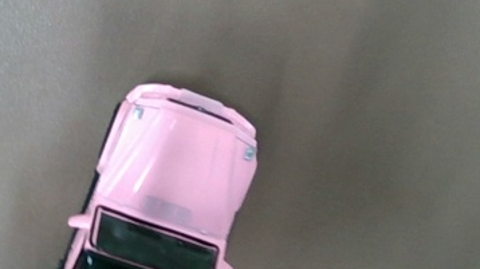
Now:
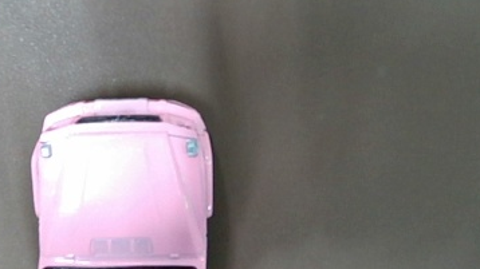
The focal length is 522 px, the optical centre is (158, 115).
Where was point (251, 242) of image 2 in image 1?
[216, 35]
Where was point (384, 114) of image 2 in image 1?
out of view
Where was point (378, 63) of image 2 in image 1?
out of view
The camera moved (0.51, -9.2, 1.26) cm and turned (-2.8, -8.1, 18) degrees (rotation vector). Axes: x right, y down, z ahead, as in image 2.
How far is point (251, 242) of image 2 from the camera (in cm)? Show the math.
In image 1: (216, 35)
Lens distortion: small
Corrected for the turn = (216, 35) rotated by (2.8, 8.1, -18) degrees = (259, -19)
Parallax in y = -19 − 242 = -261 px
Pixels from centre = -19 − 115 = -134 px
Depth = (focal length × move down − pixels from centre × move ahead) / parallax = (522 × (-9.2) − (-134) × 1.26) / (-261) = (-4802.4 − (-168.84)) / (-261) = -4633.56 / (-261) = 17.8 cm
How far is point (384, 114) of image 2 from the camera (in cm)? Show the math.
In image 1: out of view, so can't triangulate
Depth ≈ 16.5 cm
